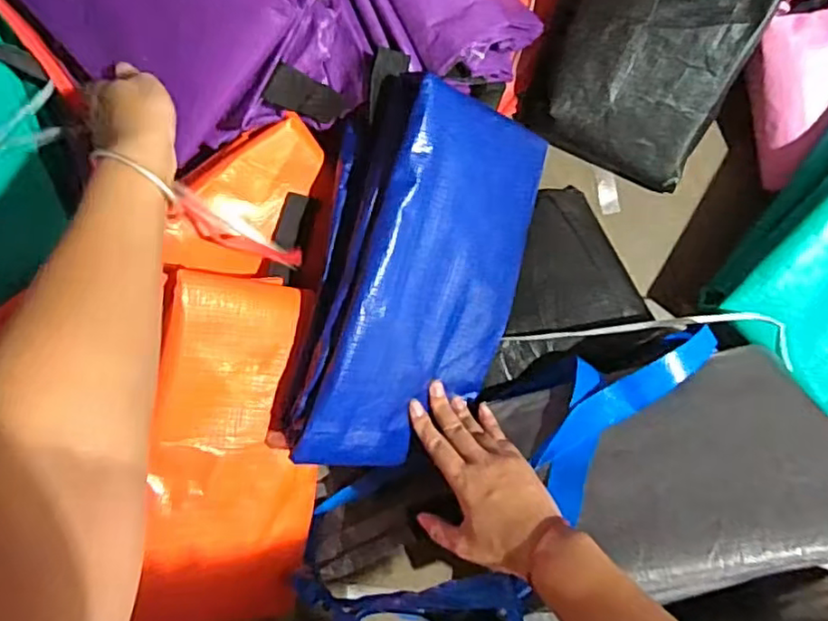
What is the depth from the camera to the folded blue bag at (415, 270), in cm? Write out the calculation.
Edges: (450, 84), (352, 467)
True size parallel to the image plane: about 34.3 cm
Size in pixels = sqrt((450 - 352)^2 + (467 - 84)^2) = 395 px
Focal length: about 620 px
Distance = focal length * true size / size in pixels = 620 * 34.3 / 395 = 53.8 cm
